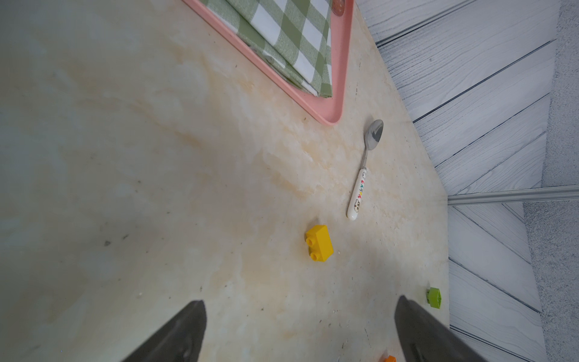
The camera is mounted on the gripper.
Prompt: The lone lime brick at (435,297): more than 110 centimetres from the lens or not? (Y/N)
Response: N

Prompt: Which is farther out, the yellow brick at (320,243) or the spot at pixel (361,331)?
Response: the spot at pixel (361,331)

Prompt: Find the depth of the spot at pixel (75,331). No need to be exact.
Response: 10 centimetres

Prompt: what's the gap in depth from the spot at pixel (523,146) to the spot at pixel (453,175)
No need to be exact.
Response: 14 centimetres

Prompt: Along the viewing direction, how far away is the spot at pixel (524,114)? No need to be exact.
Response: 50 centimetres

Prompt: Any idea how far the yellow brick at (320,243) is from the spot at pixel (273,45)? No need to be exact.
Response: 18 centimetres

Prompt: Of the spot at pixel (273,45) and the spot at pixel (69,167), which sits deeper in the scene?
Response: the spot at pixel (273,45)

